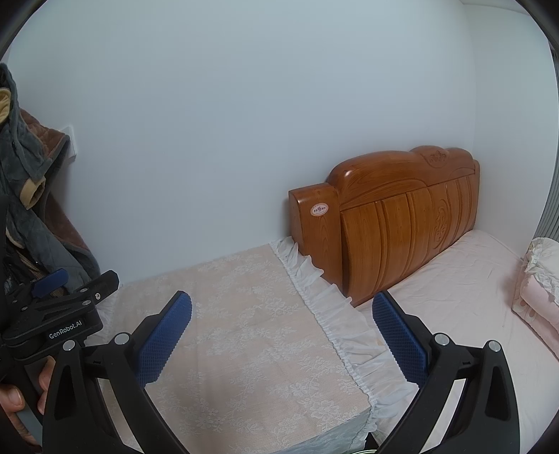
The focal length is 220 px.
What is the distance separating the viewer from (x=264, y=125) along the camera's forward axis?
1.859 feet

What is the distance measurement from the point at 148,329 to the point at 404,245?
91.1 centimetres

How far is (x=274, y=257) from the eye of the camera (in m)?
0.686

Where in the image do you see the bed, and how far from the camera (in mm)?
(460, 299), 736 mm

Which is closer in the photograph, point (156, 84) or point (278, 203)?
point (156, 84)

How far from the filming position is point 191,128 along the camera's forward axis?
1.633ft

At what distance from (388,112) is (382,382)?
2.806 feet

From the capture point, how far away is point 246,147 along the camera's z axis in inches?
22.85

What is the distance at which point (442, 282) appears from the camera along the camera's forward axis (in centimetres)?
85.2

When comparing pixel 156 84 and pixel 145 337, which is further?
pixel 156 84

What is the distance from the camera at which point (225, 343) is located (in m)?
0.434

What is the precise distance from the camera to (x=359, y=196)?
0.681 metres

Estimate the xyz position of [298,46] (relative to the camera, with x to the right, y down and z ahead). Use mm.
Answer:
(54, -531, 482)

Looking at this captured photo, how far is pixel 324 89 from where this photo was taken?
570 millimetres

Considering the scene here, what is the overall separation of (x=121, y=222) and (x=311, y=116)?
650mm

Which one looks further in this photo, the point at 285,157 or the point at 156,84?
the point at 285,157

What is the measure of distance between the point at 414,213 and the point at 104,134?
109.7 centimetres

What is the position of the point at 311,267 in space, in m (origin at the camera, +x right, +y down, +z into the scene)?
(0.093, 0.117, 0.626)
